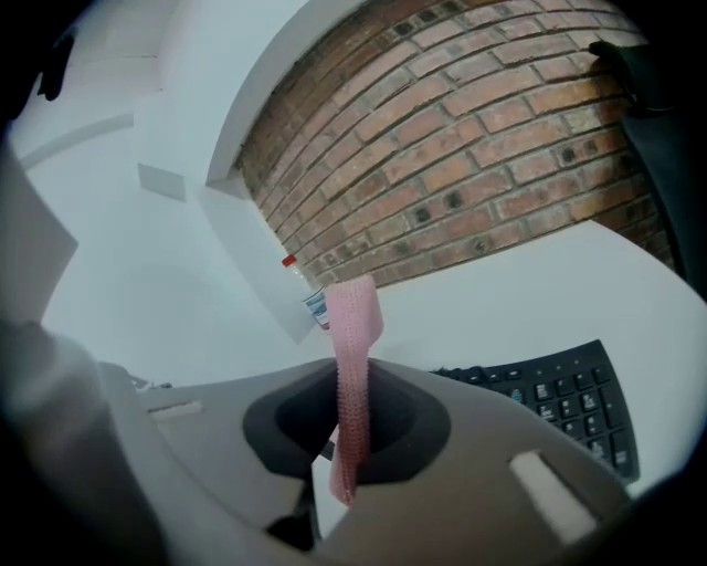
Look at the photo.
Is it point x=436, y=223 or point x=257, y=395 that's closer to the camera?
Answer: point x=257, y=395
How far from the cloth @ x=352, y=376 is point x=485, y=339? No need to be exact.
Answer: approx. 20 centimeters
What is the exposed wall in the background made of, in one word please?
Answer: Brick
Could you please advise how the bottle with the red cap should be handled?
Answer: Grip gently and keep upright
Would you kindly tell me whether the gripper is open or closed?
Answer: The gripper appears to be closed on a strip of pink fabric.
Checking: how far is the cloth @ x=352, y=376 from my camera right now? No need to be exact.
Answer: approx. 8 centimeters
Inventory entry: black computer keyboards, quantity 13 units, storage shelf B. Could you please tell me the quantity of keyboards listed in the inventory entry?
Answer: 13 units
